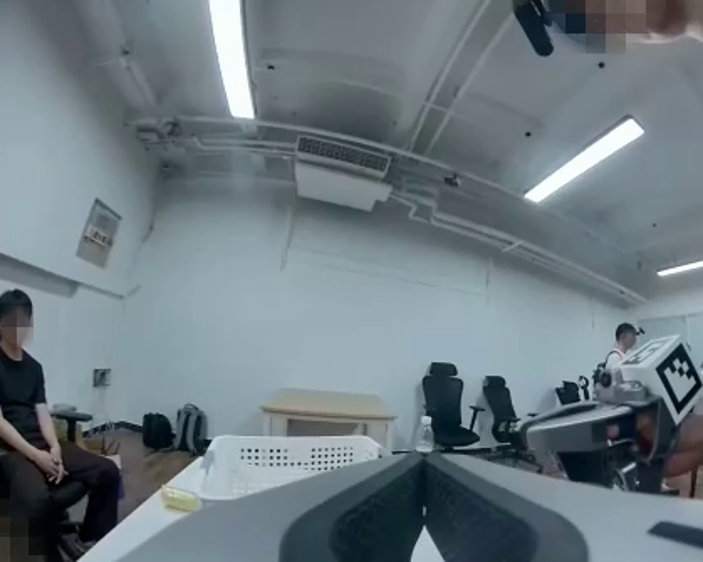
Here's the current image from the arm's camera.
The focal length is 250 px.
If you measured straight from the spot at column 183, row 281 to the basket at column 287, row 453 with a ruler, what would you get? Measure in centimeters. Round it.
Roughly 292 centimetres.
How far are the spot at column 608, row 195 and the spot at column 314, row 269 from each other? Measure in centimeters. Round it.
Roughly 411 centimetres.
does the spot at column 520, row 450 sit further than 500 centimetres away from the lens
No.
